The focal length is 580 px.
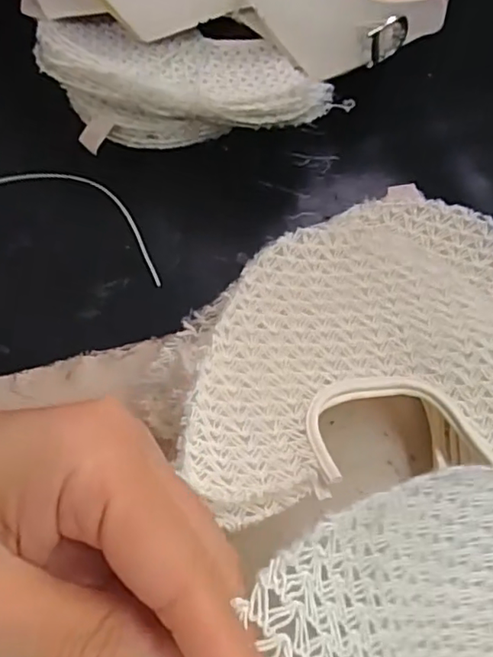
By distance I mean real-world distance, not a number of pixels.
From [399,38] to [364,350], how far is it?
229mm

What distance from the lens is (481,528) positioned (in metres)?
0.20

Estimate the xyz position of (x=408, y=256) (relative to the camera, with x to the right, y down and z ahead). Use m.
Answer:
(0.091, -0.040, 0.322)

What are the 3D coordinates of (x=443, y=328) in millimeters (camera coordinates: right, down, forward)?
(103, 1, 297)

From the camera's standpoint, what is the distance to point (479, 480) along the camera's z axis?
196mm

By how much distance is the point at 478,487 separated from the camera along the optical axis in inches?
7.71

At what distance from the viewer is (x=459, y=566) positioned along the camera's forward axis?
0.651 ft

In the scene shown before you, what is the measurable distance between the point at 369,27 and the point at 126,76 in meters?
0.16

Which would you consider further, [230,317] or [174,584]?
[230,317]

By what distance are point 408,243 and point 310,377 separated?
4.13 inches

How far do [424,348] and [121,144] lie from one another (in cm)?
25.0

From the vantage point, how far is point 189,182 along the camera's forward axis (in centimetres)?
41.9

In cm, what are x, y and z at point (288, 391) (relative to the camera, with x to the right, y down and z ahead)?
(2.1, 3.0, 27.4)

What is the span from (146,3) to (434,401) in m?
0.31

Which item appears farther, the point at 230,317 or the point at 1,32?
the point at 1,32

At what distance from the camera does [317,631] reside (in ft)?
0.46

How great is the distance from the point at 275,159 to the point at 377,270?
0.15 metres

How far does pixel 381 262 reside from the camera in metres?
0.32

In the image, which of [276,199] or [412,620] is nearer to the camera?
[412,620]

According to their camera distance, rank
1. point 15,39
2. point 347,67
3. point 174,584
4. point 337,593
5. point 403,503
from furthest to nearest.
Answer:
point 15,39 → point 347,67 → point 403,503 → point 337,593 → point 174,584

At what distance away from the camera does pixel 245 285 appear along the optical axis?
29.4cm

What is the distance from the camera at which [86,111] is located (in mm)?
401

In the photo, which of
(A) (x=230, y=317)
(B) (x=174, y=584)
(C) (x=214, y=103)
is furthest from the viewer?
(C) (x=214, y=103)
